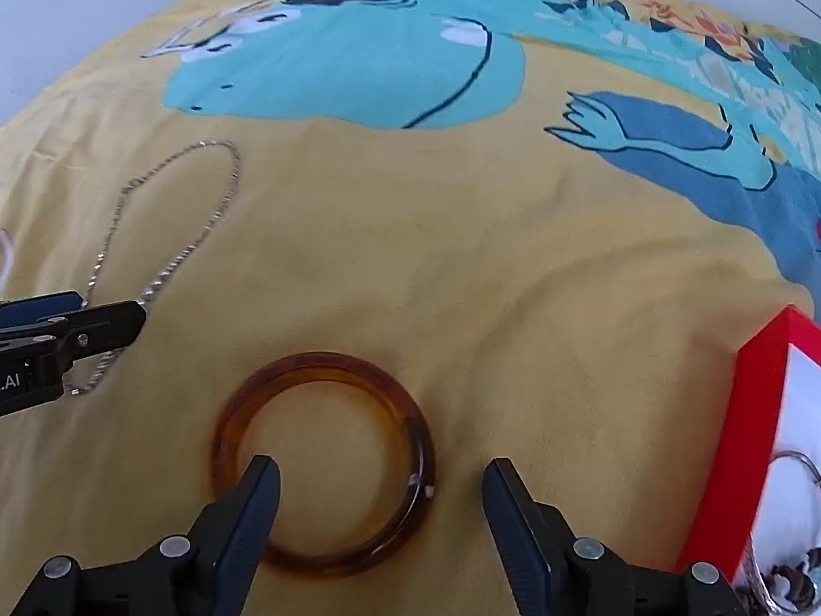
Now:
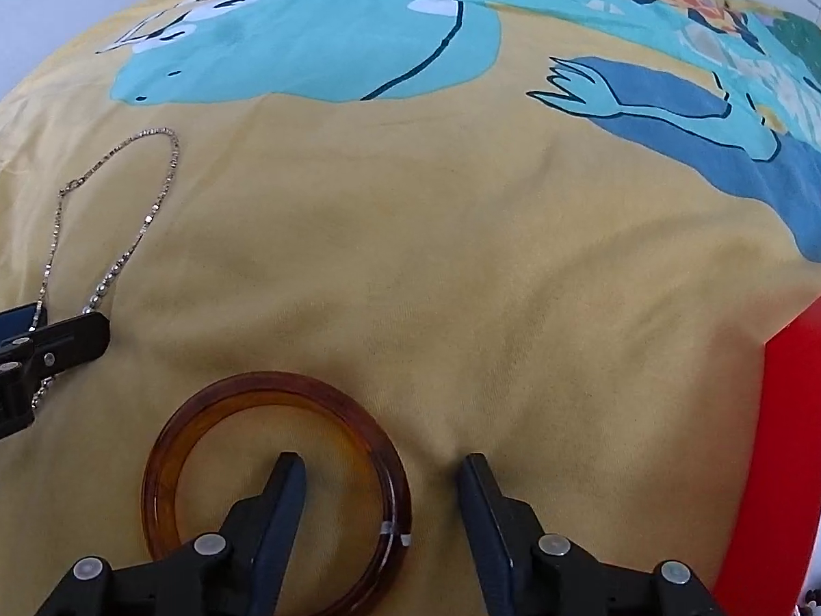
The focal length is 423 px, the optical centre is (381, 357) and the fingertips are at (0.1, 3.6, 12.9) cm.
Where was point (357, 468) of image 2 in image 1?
[393, 433]
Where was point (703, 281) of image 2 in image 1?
[685, 294]
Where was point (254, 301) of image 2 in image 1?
[310, 295]
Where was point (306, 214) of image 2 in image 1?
[355, 226]
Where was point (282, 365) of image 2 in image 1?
[334, 346]
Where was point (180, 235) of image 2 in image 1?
[243, 236]
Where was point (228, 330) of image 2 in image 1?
[287, 317]
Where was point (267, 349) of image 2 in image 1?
[321, 334]
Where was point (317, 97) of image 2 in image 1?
[364, 123]
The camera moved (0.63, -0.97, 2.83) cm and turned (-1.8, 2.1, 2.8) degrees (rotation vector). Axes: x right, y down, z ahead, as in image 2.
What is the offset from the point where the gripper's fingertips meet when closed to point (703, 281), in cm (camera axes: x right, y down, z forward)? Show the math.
Match in image 1: (685, 294)
Lens distortion: too large to triangulate
Depth by eye ≈ 11.4 cm
Right of the camera ≈ 11.2 cm
Down from the camera ≈ -2.6 cm
From the fingertips = (right, down, depth) − fingertips = (11.2, -2.6, 11.4) − (0.1, 3.6, 12.9) = (11.1, -6.2, -1.5) cm
Would the fingertips close on that exact spot? no
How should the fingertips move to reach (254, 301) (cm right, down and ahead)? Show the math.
Match in image 1: (310, 295)
Lens distortion: too large to triangulate
Depth by eye ≈ 12.6 cm
Right of the camera = (x − centre x) × depth / focal length = (254 − 381) × 12.6 / 423 = -3.8 cm
Down from the camera = (y − centre y) × depth / focal length = (301 − 357) × 12.6 / 423 = -1.7 cm
From the fingertips = (right, down, depth) − fingertips = (-3.8, -1.7, 12.6) − (0.1, 3.6, 12.9) = (-3.9, -5.3, -0.3) cm
Would the fingertips close on that exact spot? no
